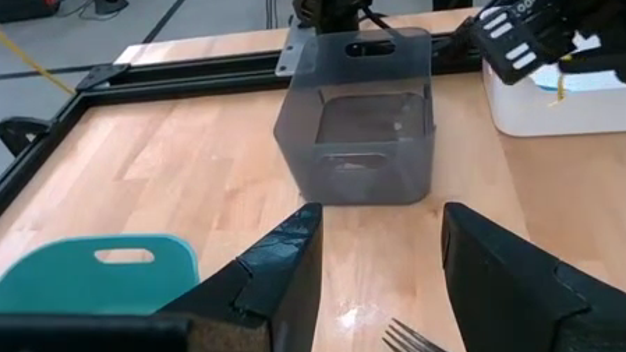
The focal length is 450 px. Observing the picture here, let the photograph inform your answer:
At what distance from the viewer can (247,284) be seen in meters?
0.069

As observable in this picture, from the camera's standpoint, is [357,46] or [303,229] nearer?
[303,229]

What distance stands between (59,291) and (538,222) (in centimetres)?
38.9

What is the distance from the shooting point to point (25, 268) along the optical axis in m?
0.344

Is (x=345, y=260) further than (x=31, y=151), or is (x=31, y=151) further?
(x=31, y=151)

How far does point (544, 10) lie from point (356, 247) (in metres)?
0.237

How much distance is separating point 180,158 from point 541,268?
49.8 centimetres

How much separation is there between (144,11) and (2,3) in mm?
1176

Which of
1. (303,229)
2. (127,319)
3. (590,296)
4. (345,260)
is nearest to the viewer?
(127,319)

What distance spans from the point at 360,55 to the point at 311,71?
61 millimetres

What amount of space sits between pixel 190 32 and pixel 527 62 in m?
2.899

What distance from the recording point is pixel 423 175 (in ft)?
1.285

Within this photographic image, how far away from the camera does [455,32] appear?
0.534 m

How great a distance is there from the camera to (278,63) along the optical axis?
0.619m

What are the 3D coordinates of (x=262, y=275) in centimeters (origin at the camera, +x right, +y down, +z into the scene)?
(-0.8, 1.5, 7.2)

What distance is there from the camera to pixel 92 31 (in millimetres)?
3257

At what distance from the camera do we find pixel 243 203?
0.457 meters

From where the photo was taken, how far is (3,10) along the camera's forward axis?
3583mm

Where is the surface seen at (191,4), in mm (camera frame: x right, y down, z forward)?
(-888, -1257, 3303)

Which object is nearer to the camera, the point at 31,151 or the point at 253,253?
the point at 253,253

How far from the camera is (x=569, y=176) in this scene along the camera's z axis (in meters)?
0.399

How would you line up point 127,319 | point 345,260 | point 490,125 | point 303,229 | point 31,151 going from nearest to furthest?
point 127,319
point 303,229
point 345,260
point 490,125
point 31,151

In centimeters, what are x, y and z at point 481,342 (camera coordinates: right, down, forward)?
(3.1, 3.1, 8.4)
